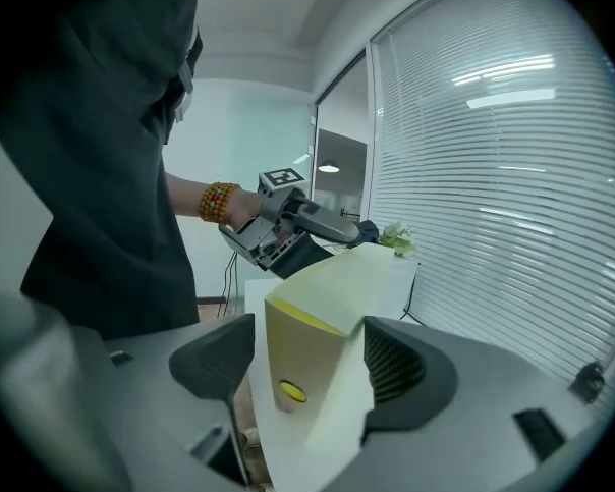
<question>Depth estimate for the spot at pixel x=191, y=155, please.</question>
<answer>108.6 cm</answer>
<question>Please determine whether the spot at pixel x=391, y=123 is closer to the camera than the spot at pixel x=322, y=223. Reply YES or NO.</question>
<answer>NO</answer>
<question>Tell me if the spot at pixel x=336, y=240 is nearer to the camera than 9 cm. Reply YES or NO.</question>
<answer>NO</answer>
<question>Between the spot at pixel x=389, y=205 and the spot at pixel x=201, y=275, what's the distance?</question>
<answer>178.3 cm</answer>
